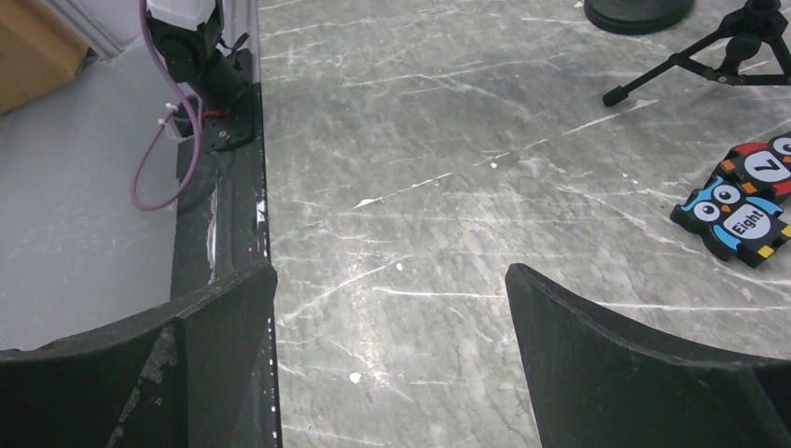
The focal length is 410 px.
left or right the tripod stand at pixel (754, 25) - right
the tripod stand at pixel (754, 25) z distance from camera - 317 millimetres
